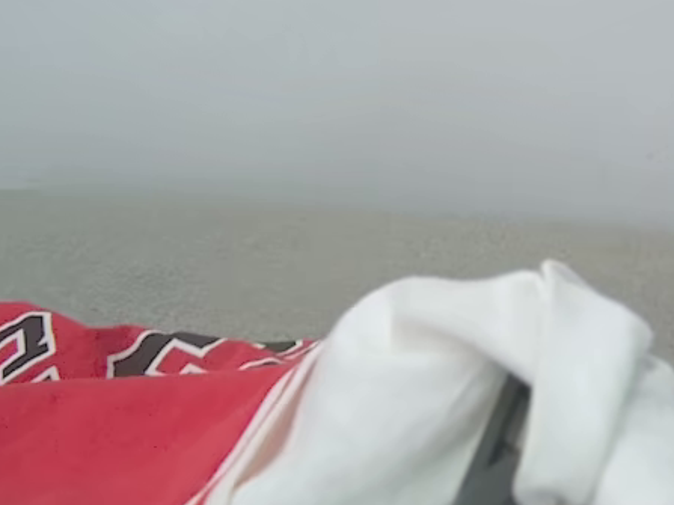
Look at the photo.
Tell me if the point at (x=626, y=68) is beyond 20 centimetres from the camera. Return a boolean.
True
How far off is the point at (x=487, y=55) from the point at (x=350, y=240)? Roughly is fine. Reply in plain English.
The segment joining the point at (x=350, y=240) and the point at (x=487, y=55) has a length of 20 centimetres.
How much farther off is the point at (x=667, y=104) than the point at (x=435, y=263)? Roughly is fine. Reply in plain English.
Along the optical axis, the point at (x=667, y=104) lies beyond the point at (x=435, y=263) by 9 centimetres.
Of the point at (x=350, y=240) and the point at (x=487, y=55), which lies nearer to the camera? Reply in plain English.
Between the point at (x=487, y=55) and the point at (x=350, y=240), the nearer to the camera turns out to be the point at (x=350, y=240).
